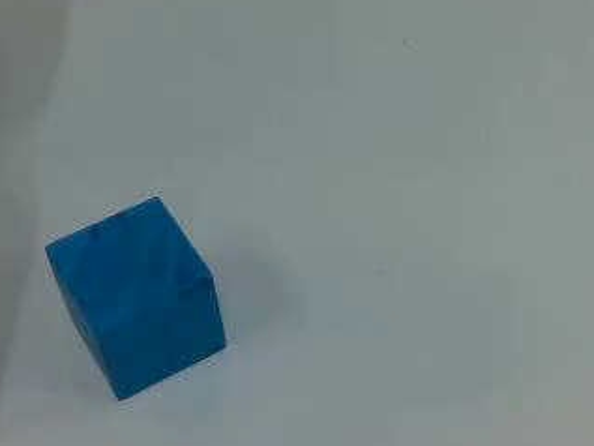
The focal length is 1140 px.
please estimate depth for pixel column 319, row 409
(in cm) Return JSON. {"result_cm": 44.6}
does the camera sit more than 90 centimetres from pixel column 546, row 411
Return JSON. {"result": false}
How far is pixel column 338, row 53 from where the picture was taken, in cm? Return JSON. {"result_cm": 58.1}
At what distance from the camera does pixel column 231, row 223 appear, in cm? Return JSON. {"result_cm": 51.1}
In this picture, how far from the camera is pixel column 398, row 100, in cm? Return JSON. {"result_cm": 55.6}
70 centimetres: is pixel column 445, row 298 farther than that from the camera? Return JSON. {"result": false}
